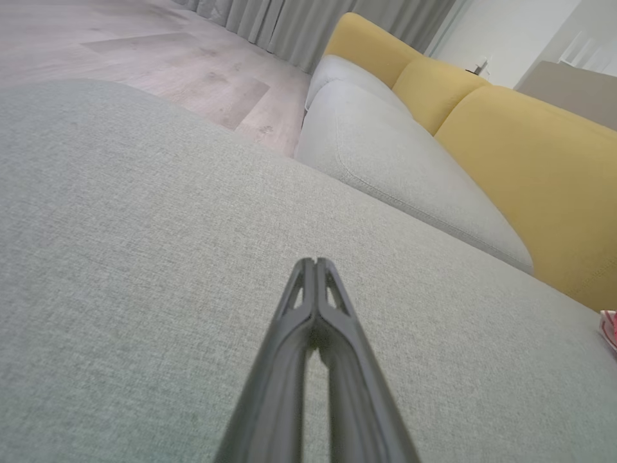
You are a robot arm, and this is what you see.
camera range to the spot at x=34, y=281 ... 14.5 centimeters
distance from the spot at x=441, y=412 to the spot at x=342, y=90 ... 125.7 centimeters
camera depth of the spot at x=441, y=412 ... 18.8 centimeters
the spot at x=300, y=220 distance from lens ... 28.3 centimeters
